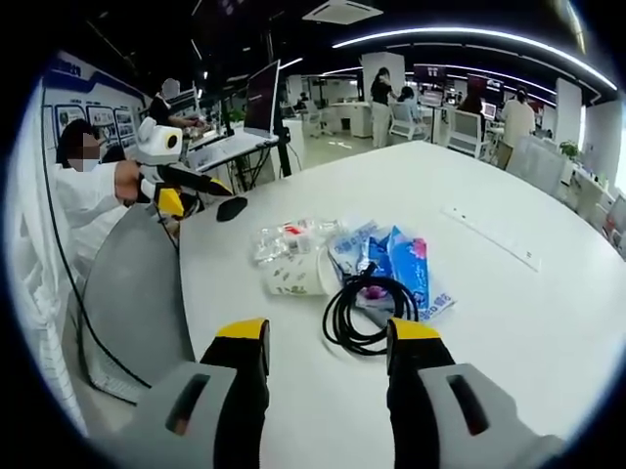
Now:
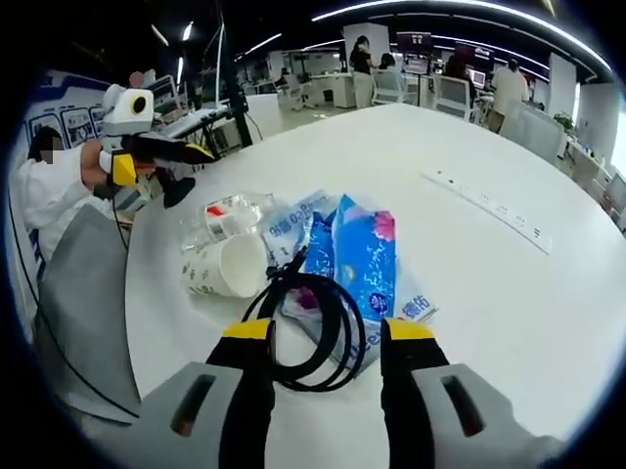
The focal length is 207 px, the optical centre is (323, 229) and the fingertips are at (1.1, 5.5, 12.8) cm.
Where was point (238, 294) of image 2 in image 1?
[324, 292]
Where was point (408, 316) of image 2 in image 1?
[437, 305]
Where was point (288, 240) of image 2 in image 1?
[350, 256]
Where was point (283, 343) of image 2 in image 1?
[354, 325]
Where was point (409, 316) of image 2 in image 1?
[438, 305]
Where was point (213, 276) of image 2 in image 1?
[308, 278]
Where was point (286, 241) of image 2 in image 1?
[348, 257]
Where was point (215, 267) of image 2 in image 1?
[313, 271]
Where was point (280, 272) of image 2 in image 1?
[356, 276]
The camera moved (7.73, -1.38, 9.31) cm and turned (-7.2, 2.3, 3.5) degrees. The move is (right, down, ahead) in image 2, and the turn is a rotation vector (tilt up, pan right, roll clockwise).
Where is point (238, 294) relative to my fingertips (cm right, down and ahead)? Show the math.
Same point in image 1: (324, 292)
Lens distortion: too large to triangulate
Depth by eye ~ 18.1 cm
Right of the camera ~ -8.2 cm
Down from the camera ~ 6.3 cm
From the fingertips = (right, down, depth) - fingertips = (-8.2, 6.3, 18.1) - (1.1, 5.5, 12.8) = (-9.3, 0.8, 5.3) cm
Between the fingers? no
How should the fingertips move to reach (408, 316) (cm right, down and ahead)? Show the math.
Same point in image 1: (437, 305)
Lens distortion: too large to triangulate
Depth by eye ~ 16.1 cm
Right of the camera ~ 7.6 cm
Down from the camera ~ 7.7 cm
From the fingertips = (right, down, depth) - fingertips = (7.6, 7.7, 16.1) - (1.1, 5.5, 12.8) = (6.5, 2.2, 3.3) cm
Between the fingers? no
